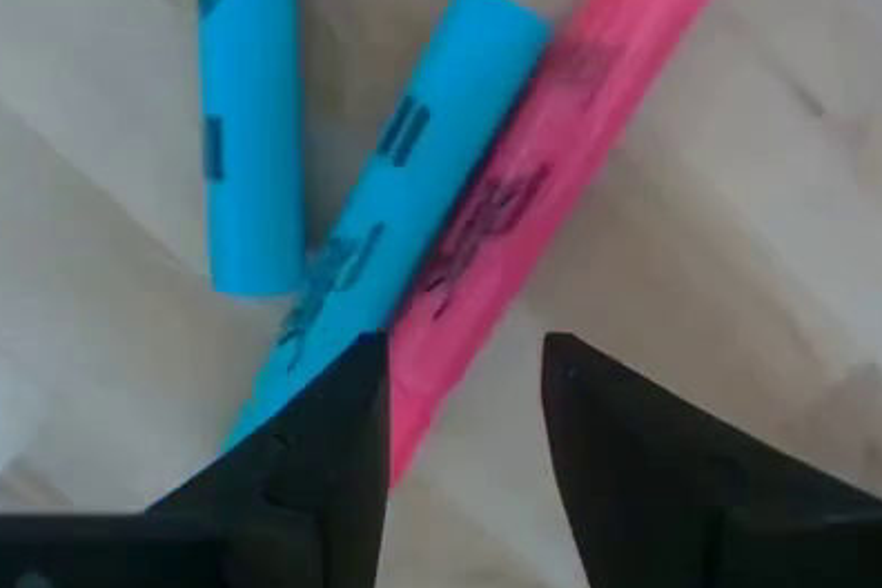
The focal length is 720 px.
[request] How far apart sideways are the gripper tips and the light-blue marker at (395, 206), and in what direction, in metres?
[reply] 0.011 m left
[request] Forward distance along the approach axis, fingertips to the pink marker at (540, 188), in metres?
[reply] 0.025 m
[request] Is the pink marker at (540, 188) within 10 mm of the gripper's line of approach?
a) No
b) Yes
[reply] a
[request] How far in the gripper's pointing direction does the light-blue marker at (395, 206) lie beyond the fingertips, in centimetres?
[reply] 2.5 cm
